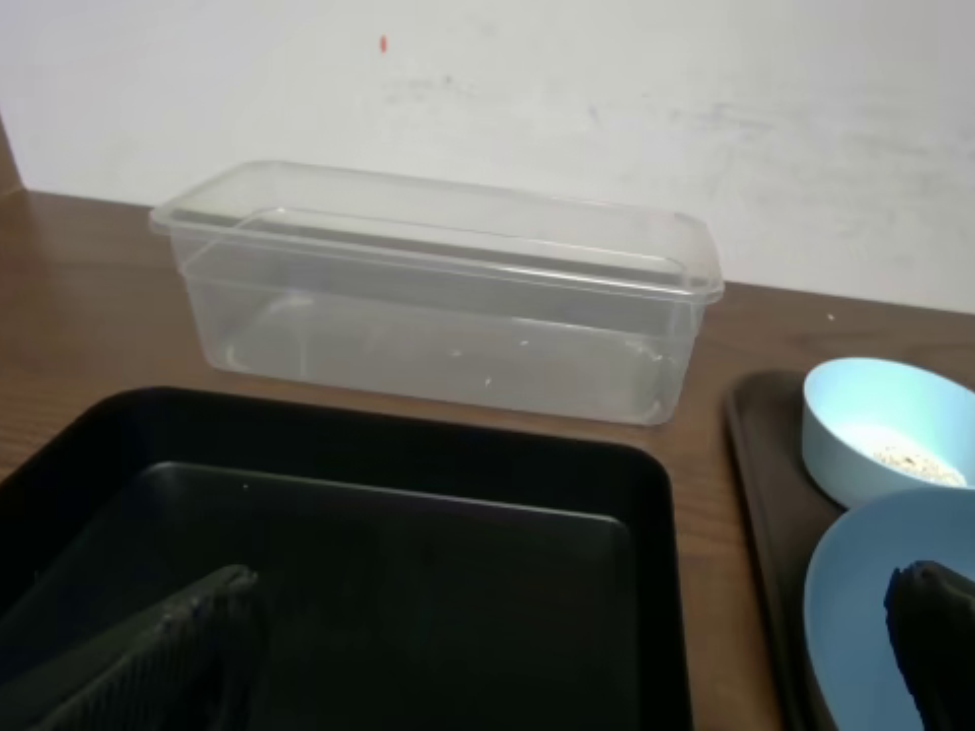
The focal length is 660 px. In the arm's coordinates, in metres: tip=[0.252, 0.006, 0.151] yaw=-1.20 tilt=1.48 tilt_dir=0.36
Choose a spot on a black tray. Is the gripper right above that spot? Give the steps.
Black tray: pixel (458, 549)
Where the gripper would land: below the picture
Offset right in the picture ≈ -0.034 m
Offset up in the picture ≈ 0.152 m
Picture right, in the arm's axes = (cos(yaw), sin(yaw)) = (cos(-1.20), sin(-1.20)) = (0.362, -0.932)
Picture up, in the arm's axes = (-sin(yaw), cos(yaw)) = (0.932, 0.362)
Move = offset right × picture right + offset up × picture up = -0.034 × (0.362, -0.932) + 0.152 × (0.932, 0.362) = (0.129, 0.087) m
Goal = tip + move = (0.252, 0.006) + (0.129, 0.087) = (0.381, 0.093) m
Length of the move = √(0.129² + 0.087²) = 0.156 m
Lined up (within 0.02 m)? 0.156 ≥ 0.02, so no
